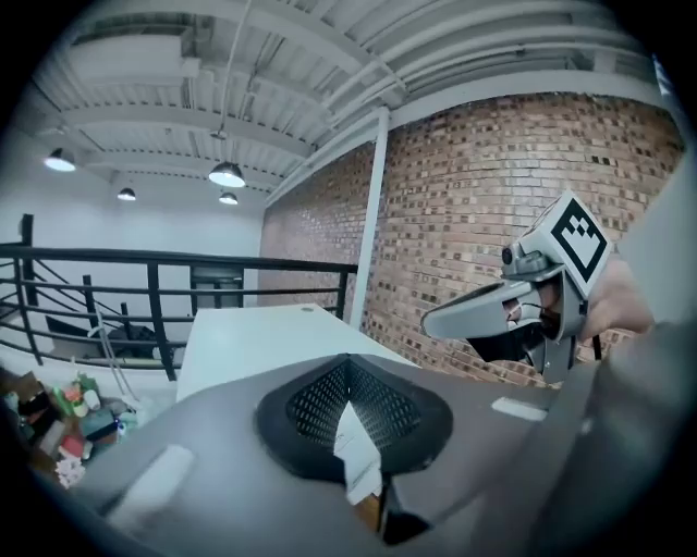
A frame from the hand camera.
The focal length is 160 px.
Prompt: Say the depth of the spot at column 368, row 175. (in m) No need to be exact. Number only.
Response: 1.57

Prompt: Estimate the camera's range to the spot at column 436, row 267. (in m) No need to be exact. Number only.
Response: 1.06

Prompt: Can you tell if the spot at column 423, row 356 is more than 1.8 meters away from the camera? Write 1 for yes and 0 for no.
Response: 0

Prompt: quick check: the spot at column 453, row 281 or the spot at column 255, row 235 closer to cam?
Response: spot at column 453, row 281

Prompt: Give me the range from the camera to the spot at column 428, row 205. (in m) No need to be exact. Number only.
Response: 1.09

Prompt: Please tell me the depth of the spot at column 254, row 164 as seen from the camera. (in m) No need to be exact. Number only.
Response: 3.36

